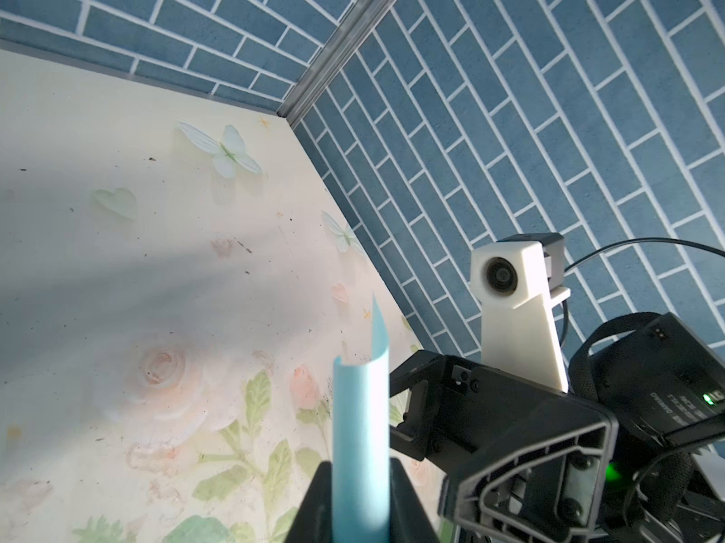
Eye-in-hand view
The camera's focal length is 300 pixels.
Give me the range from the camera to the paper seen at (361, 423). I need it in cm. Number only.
6.9
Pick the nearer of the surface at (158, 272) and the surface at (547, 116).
surface at (158, 272)
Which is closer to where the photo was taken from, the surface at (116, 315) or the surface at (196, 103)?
surface at (116, 315)
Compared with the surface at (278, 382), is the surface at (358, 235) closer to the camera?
no
